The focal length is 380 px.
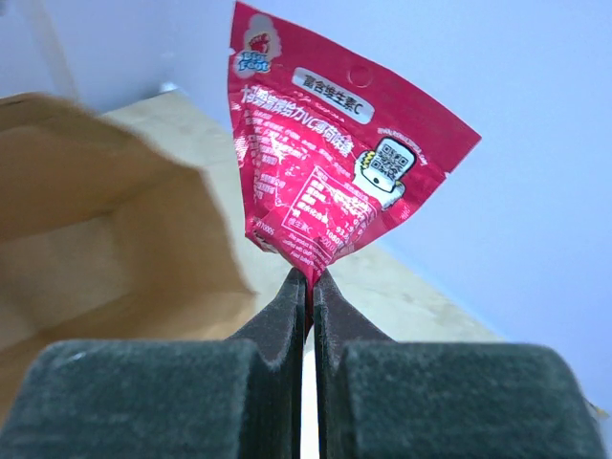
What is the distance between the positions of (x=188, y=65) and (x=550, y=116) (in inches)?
28.49

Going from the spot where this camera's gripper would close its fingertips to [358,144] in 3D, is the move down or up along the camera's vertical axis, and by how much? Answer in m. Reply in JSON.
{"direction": "up", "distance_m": 0.047}

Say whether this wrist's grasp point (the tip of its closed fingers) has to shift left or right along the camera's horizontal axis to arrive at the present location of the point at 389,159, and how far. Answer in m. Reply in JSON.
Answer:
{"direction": "right", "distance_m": 0.028}

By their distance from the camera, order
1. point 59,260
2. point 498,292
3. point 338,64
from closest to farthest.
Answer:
point 338,64 < point 59,260 < point 498,292

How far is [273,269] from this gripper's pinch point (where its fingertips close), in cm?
52.3

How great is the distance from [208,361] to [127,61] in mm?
901

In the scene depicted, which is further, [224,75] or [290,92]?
[224,75]

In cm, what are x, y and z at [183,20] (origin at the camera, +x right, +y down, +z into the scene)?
(-27.4, -45.3, 78.6)

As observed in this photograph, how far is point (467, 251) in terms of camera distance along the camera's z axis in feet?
2.356

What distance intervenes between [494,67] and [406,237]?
1.138ft

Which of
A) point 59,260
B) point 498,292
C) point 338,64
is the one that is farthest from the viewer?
point 498,292

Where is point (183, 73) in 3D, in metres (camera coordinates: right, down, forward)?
(-0.298, -0.372, 0.859)

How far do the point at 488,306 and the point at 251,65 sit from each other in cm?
75.8

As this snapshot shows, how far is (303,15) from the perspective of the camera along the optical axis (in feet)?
2.135

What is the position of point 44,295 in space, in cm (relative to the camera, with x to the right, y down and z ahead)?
(-35.8, 8.2, 49.5)

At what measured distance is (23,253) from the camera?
50.2 cm

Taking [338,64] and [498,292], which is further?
[498,292]

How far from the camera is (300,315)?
0.100m

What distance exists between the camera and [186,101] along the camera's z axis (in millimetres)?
875

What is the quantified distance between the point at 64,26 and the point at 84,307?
1.550 ft

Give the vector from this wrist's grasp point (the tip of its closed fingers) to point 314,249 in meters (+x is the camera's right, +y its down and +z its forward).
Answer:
(0.002, -0.011, -0.023)

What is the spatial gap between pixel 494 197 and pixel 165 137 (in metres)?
0.647

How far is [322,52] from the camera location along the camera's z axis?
0.121m

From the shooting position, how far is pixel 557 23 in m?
0.484

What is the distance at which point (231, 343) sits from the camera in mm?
35

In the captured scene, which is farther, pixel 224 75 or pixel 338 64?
pixel 224 75

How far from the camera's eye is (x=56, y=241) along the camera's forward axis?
20.76 inches
